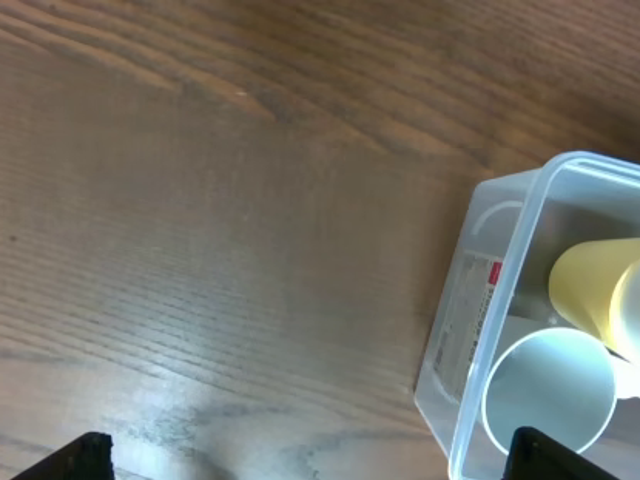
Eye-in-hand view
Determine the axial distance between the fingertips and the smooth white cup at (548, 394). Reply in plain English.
Approximately 6.6 inches.

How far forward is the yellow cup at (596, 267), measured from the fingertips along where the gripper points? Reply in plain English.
Looks like 7.6 inches.

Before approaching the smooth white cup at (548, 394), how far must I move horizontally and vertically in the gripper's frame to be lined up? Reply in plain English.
Move 5.9 inches right and 4.8 inches down.

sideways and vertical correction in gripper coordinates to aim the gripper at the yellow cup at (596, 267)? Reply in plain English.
It's 6.8 inches right and 2.0 inches down in the gripper's frame.

